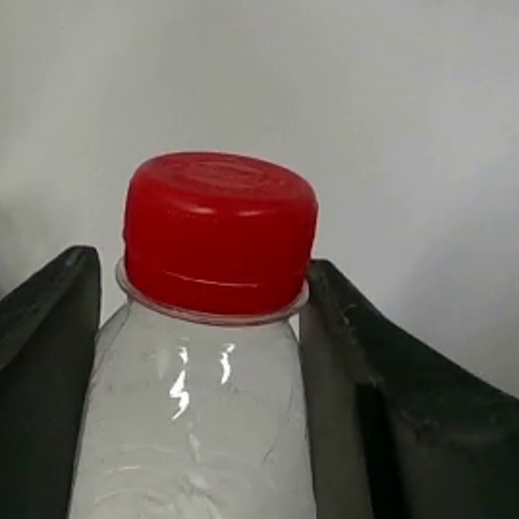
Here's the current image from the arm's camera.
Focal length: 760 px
[request] Grasp planning: width of the red cap?
[reply] ~3.4 centimeters.
[request] Could you estimate how far the bottle at (191, 508) is from the camera?
[reply] ~13.1 centimeters.
